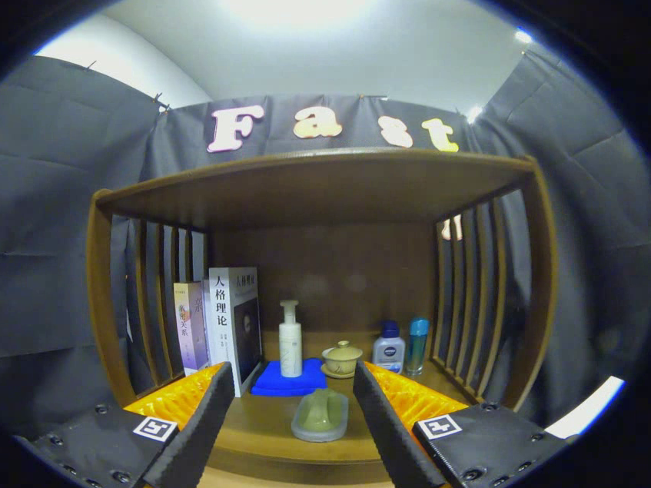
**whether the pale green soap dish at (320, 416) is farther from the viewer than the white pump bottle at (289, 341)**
nope

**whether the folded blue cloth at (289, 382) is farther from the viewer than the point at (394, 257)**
nope

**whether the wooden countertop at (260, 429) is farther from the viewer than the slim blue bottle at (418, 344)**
nope

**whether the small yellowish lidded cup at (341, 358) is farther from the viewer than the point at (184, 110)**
nope

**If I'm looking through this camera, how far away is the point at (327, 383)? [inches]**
16.4in or so.

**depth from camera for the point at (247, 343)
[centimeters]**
40.9cm.

